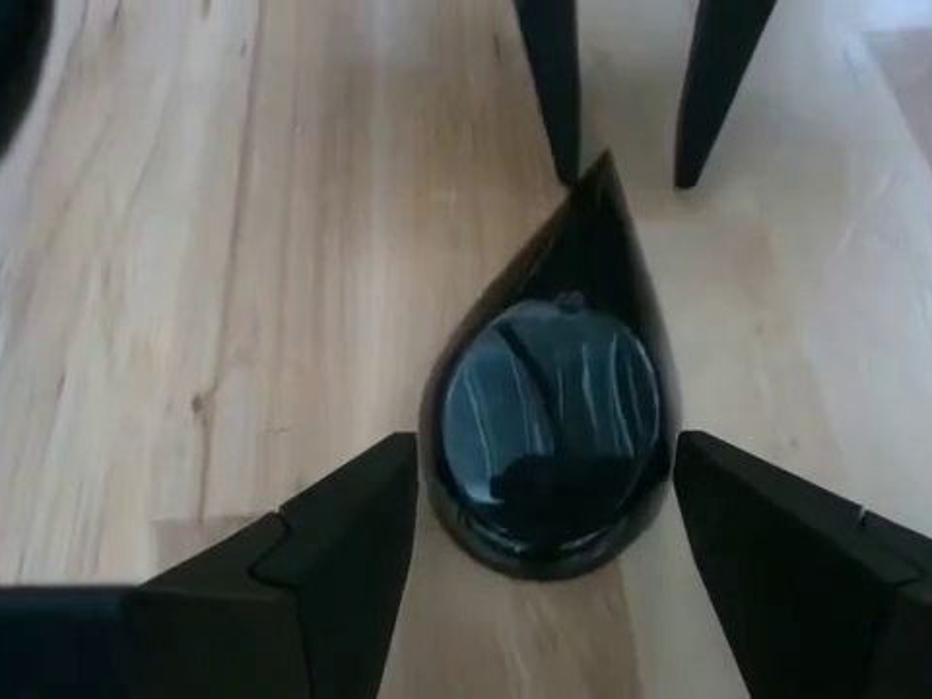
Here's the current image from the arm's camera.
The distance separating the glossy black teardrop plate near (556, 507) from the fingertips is 0.008 meters.
